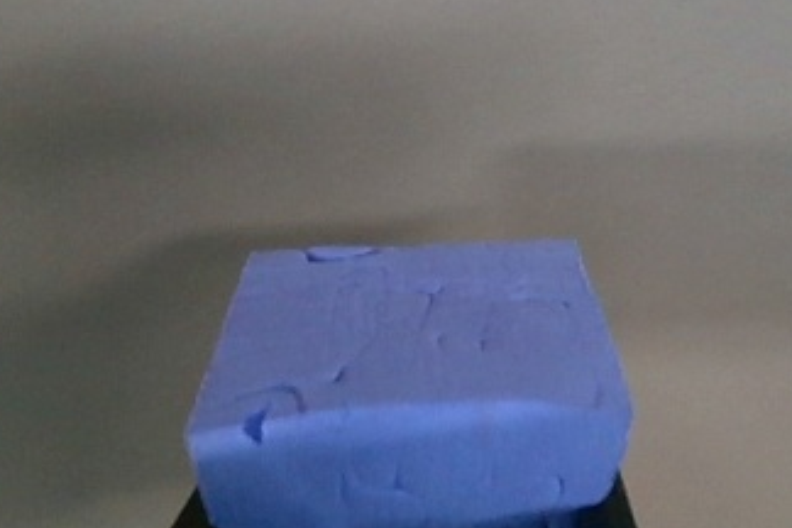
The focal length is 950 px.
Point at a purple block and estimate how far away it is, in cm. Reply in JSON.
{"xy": [392, 387], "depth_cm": 13.2}
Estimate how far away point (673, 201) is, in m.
0.26
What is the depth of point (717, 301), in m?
0.27
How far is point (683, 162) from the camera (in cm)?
25.5
